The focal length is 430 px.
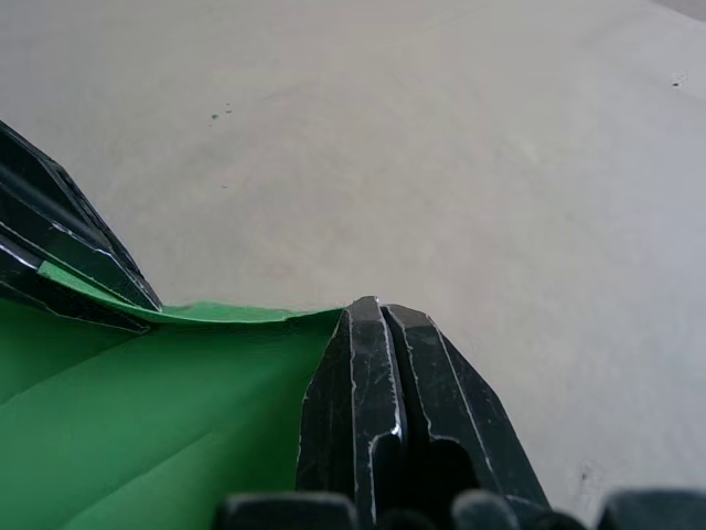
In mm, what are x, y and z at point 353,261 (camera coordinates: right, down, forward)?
(0, 0, 118)

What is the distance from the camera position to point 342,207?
130mm

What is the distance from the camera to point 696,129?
14.5cm

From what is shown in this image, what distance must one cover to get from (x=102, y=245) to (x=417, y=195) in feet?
0.282

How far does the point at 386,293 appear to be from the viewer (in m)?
0.113

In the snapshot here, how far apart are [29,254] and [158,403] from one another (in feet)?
0.138

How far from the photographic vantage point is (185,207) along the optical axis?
0.435 ft

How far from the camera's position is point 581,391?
9.9 cm

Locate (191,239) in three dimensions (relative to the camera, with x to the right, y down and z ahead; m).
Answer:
(-0.047, -0.006, 0.125)

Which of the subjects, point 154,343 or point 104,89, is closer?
point 154,343

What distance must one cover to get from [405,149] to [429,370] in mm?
93

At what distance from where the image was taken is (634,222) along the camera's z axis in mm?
127

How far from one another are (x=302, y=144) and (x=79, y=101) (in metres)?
0.094

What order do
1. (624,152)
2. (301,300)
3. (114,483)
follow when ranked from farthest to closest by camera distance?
(624,152) → (301,300) → (114,483)

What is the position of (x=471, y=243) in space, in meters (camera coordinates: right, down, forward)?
(0.034, -0.005, 0.122)

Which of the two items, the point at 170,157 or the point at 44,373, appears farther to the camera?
the point at 170,157

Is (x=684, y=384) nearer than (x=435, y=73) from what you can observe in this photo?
Yes

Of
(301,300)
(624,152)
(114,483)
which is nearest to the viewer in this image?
(114,483)

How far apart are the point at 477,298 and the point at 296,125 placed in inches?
3.41

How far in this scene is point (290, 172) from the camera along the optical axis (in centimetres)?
13.8

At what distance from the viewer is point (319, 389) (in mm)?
68

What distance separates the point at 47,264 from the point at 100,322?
0.018m

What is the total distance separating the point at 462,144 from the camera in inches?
5.71
